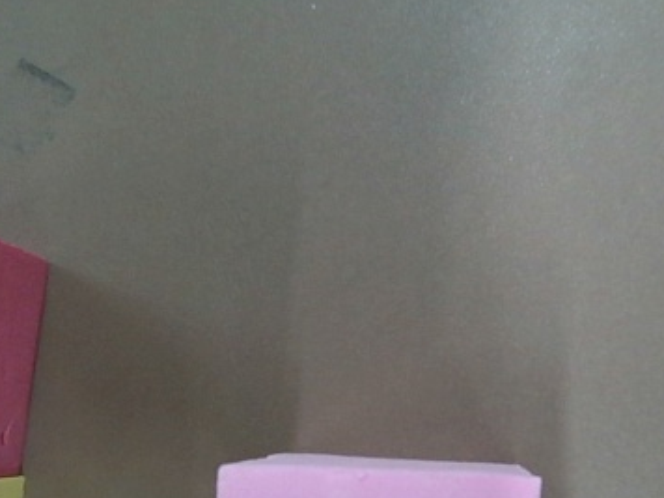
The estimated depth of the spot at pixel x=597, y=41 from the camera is 20.7 centimetres.
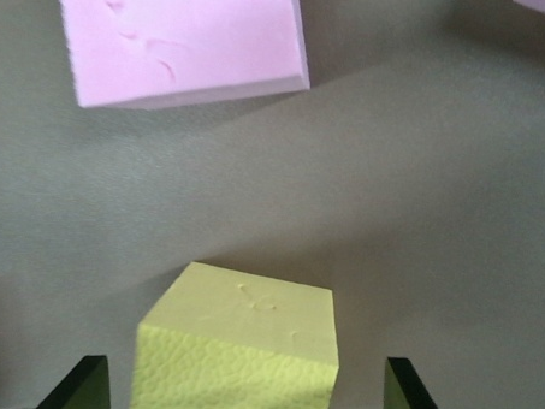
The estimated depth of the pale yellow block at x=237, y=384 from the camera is 13.5 centimetres.
